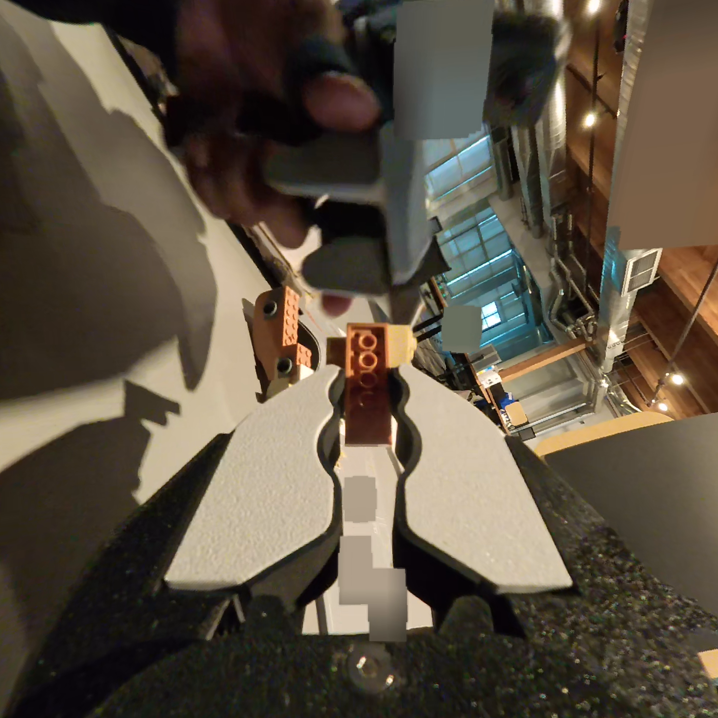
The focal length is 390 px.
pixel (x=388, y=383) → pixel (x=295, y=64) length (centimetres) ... 12.2
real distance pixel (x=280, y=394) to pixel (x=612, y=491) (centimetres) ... 62.8
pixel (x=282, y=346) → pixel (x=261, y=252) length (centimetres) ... 12.3
